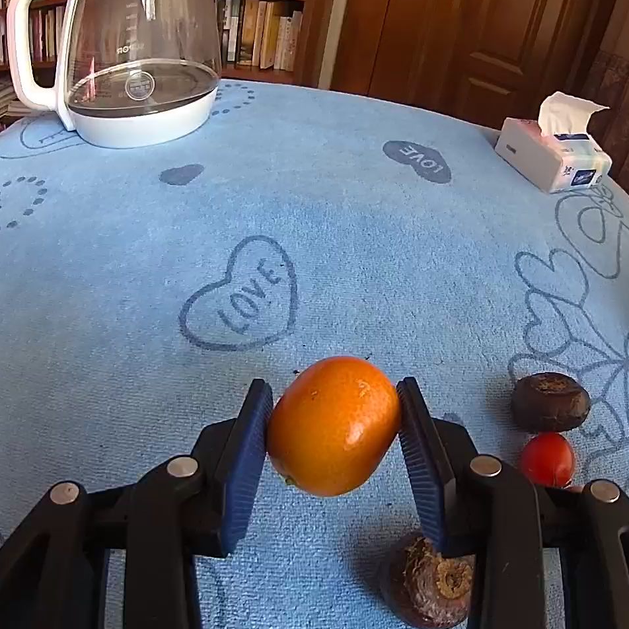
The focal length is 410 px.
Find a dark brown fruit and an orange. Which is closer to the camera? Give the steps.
Dark brown fruit: at (548, 399), depth ≈ 16.3 cm
Orange: at (335, 423), depth ≈ 9.9 cm
Comparison: 9.9 < 16.3
Closer: orange
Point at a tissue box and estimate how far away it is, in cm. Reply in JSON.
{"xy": [555, 164], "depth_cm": 36.1}
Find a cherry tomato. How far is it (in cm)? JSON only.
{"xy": [548, 459], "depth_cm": 15.0}
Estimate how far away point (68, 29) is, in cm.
23.7
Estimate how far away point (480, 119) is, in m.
1.226
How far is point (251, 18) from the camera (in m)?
0.990
